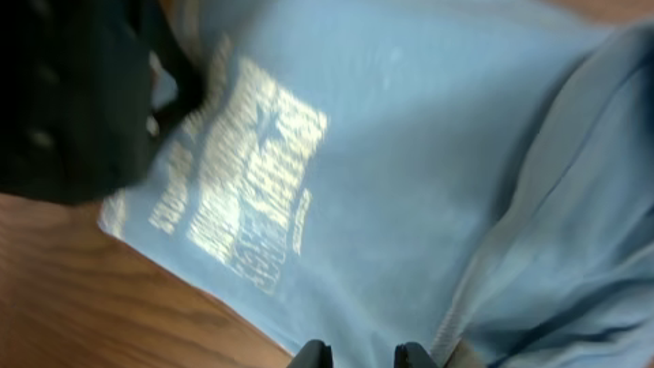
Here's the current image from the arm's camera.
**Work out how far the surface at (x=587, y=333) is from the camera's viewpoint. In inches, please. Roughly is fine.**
6 inches

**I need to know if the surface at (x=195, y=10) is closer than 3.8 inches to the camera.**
nope

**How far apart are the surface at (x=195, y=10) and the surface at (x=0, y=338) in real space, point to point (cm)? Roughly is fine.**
25 centimeters

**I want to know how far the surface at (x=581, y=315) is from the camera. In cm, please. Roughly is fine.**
15 centimeters

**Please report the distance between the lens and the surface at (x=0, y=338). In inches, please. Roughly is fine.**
12 inches

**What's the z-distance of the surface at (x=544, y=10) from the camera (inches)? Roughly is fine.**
6 inches

